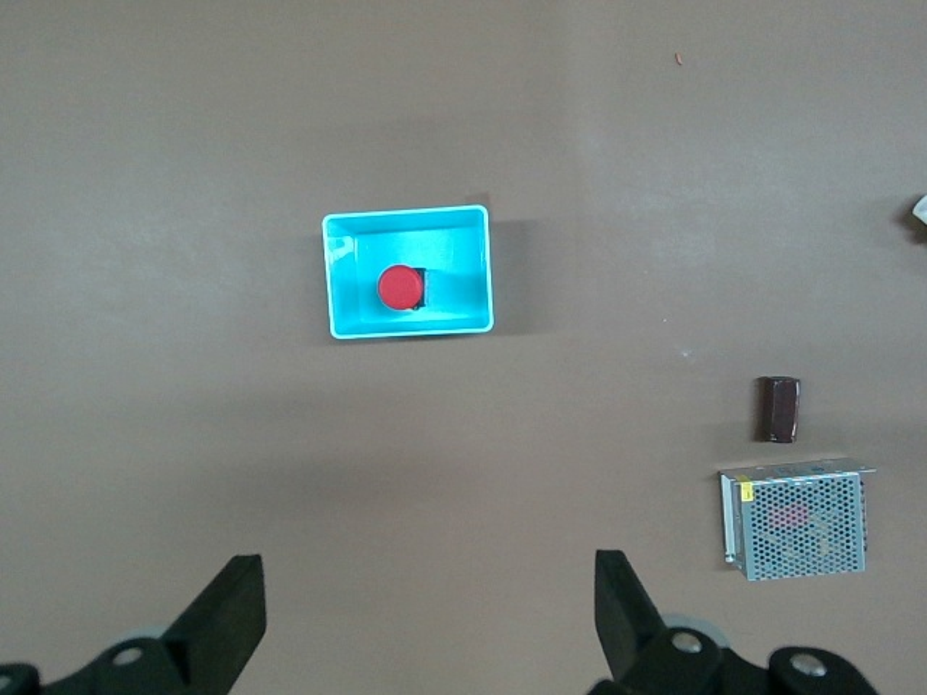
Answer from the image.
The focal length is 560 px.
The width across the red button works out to 1.5 inches.
